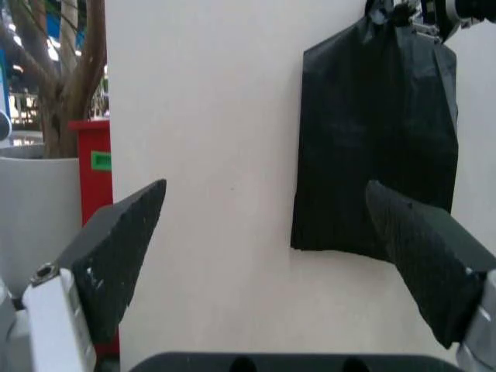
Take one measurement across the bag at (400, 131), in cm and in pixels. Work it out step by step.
Physical size ≈ 29.6 cm
Edges: (300, 124), (456, 135)
Size in pixels = sqrt((456 - 300)^2 + (135 - 124)^2) = 156 px
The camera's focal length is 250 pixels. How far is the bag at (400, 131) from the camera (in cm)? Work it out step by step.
Depth = focal length * physical size / size in pixels = 250 * 29.6 / 156 = 47.4 cm
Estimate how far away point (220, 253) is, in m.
0.594
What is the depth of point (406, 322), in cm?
62.3
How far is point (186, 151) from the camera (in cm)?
55.5
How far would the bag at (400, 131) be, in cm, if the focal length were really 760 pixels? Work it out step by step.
Depth = focal length * physical size / size in pixels = 760 * 29.6 / 156 = 144.2 cm
